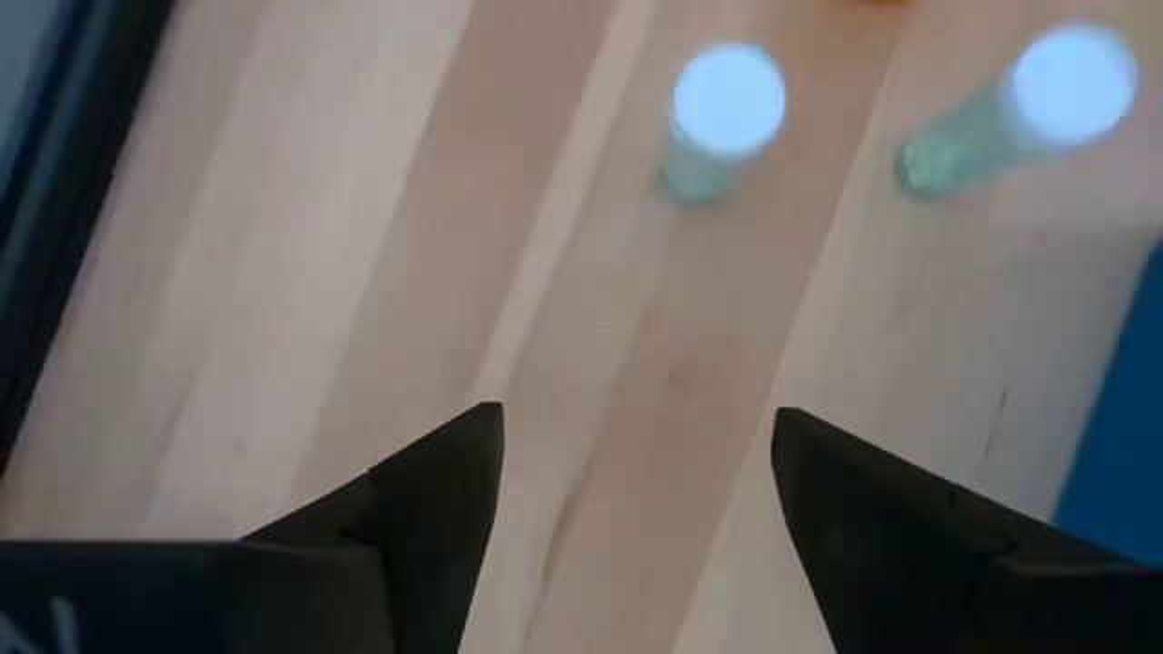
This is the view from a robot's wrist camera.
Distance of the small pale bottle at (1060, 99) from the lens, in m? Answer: 0.131 m
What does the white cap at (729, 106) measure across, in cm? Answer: 2.5 cm
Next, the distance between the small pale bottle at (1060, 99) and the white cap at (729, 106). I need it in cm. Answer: 7.4 cm
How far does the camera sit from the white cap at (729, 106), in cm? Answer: 13.2 cm
